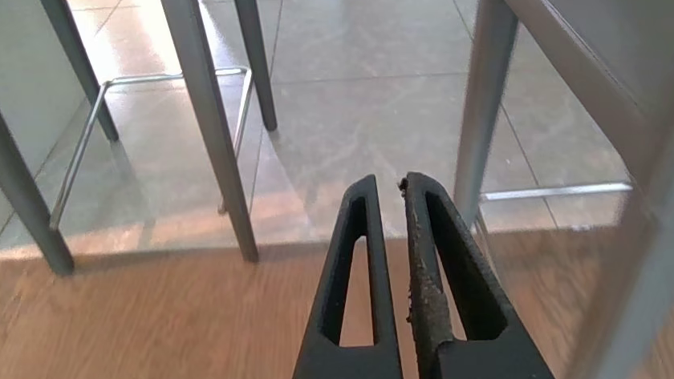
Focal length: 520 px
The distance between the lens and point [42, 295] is 0.912 meters.
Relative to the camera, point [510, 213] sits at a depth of 0.986 meters.
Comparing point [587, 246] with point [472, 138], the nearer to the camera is point [472, 138].
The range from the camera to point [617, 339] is 0.333 meters.
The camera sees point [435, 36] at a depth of 1.548 meters.
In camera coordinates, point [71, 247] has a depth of 0.995 meters.
